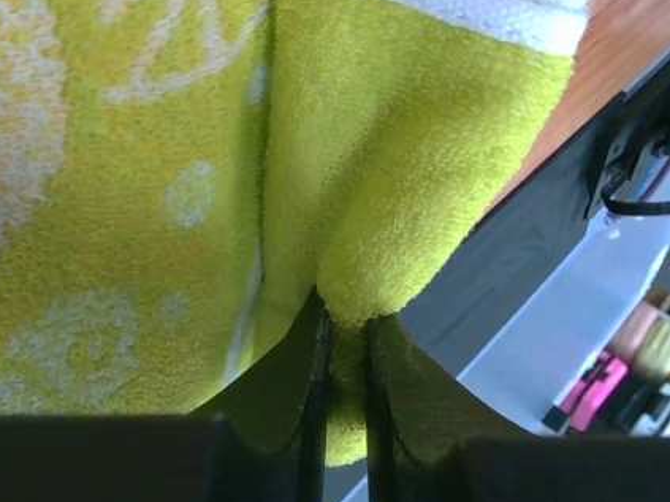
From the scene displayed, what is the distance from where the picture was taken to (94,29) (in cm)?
9.4

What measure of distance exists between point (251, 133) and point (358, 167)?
0.080 feet

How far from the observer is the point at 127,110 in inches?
4.11

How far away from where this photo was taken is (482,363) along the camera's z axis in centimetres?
38.6

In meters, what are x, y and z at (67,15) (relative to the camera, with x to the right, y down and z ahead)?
(-0.039, -0.035, 0.090)

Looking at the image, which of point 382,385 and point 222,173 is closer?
point 382,385

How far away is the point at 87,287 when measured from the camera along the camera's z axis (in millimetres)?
113

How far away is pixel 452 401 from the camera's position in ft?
0.274

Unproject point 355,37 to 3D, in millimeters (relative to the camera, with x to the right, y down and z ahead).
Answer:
(4, -40, 113)

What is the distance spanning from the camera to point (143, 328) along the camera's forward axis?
126mm

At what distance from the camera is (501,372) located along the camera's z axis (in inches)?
17.33

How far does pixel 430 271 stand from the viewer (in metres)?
0.124

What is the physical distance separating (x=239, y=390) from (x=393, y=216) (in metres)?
0.046

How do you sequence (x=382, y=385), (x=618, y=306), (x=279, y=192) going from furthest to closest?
(x=618, y=306)
(x=279, y=192)
(x=382, y=385)

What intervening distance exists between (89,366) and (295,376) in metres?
0.049

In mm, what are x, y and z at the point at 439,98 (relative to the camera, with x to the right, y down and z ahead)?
(19, -28, 112)

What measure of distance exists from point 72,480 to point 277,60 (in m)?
0.103

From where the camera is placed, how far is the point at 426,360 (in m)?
0.101

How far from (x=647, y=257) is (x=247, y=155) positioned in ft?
2.345

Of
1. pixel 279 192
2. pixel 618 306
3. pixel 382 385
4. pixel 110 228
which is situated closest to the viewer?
pixel 382 385

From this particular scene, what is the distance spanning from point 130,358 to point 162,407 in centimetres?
1.8

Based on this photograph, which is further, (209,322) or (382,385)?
(209,322)
